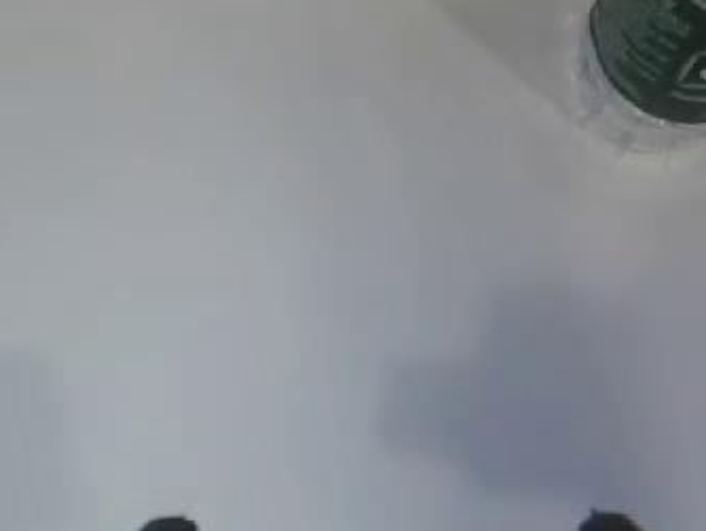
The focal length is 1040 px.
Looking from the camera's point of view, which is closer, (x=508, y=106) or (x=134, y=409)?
(x=134, y=409)

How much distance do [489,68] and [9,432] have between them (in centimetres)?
19.8

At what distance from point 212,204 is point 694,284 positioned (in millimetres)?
160

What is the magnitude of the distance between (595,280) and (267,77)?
0.129 m

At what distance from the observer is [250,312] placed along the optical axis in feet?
1.074

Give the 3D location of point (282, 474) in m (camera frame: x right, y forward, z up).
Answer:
(-0.021, 0.310, -0.063)

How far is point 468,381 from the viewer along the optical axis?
324mm

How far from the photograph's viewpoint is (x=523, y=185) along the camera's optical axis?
350mm

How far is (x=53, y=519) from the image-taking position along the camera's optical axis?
30.2 centimetres

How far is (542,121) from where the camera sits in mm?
359

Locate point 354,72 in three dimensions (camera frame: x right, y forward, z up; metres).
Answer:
(0.000, 0.361, 0.066)

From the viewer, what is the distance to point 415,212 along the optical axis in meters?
0.343

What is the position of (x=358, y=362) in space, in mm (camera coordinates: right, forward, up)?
(2, 324, -30)

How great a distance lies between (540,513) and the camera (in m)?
0.311

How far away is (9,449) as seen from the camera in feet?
1.011

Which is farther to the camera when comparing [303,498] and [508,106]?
[508,106]

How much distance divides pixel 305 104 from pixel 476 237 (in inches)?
2.90

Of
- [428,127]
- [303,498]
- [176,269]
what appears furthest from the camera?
[428,127]

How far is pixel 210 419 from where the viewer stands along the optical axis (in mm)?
315

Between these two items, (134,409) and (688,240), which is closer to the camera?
(134,409)

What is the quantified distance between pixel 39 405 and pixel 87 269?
45 mm

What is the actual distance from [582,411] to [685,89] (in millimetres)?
102

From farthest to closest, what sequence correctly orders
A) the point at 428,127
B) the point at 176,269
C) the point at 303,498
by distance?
the point at 428,127, the point at 176,269, the point at 303,498
